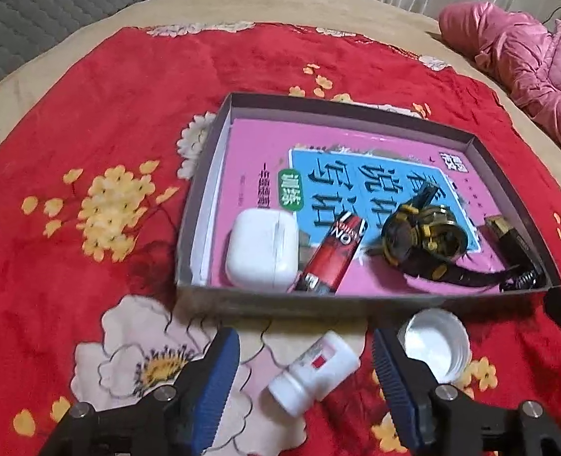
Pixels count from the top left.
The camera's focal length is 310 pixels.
How far does the shallow grey cardboard box at (461,299) lie from the point of view of this shot (cm)?
16.7
How far does the red tube at (333,255) lie from the point of view of this shot (cm)?
19.8
How far does the white earbud case at (261,255) lie from the point of view of this shot (cm)?
18.1
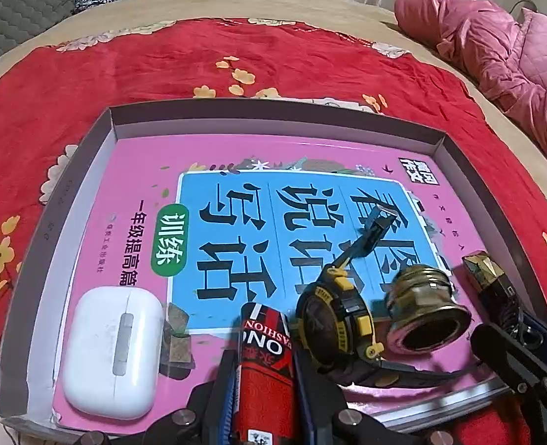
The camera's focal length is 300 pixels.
How far does the earbud case at (111,355) lie from the point of view of this shot (cm)?
9.8
How far does the point at (70,435) lie from the point of view of this shot (cm)?
7.1
How far does the threaded fitting at (424,311) lie from the point of view of this shot (cm)?
11.4
